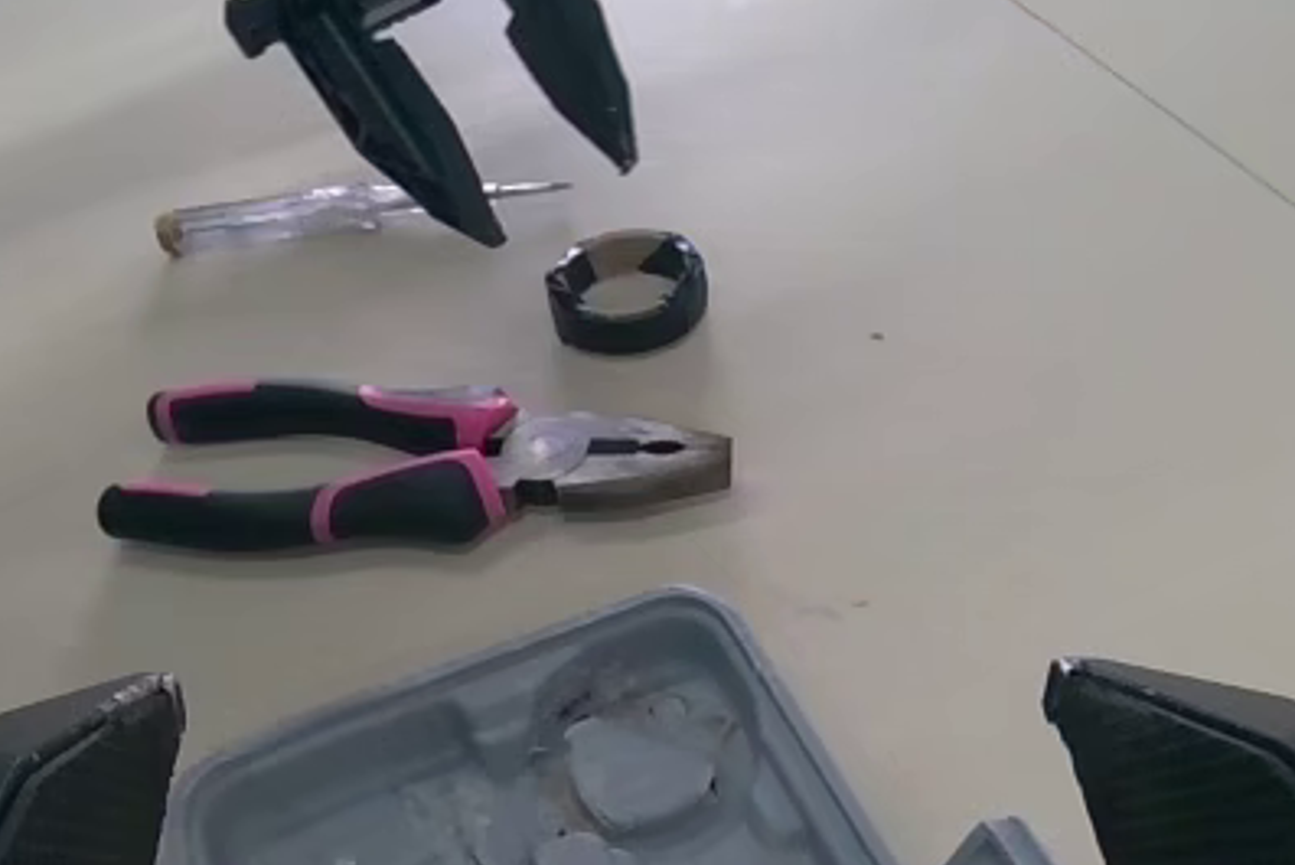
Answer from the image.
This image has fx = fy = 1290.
The black tape roll near <621, 252> is approximately 1.7 inches in width.
The screwdriver near <324, 210> and the black tape roll near <621, 252> sit about 4.1 inches from each other.
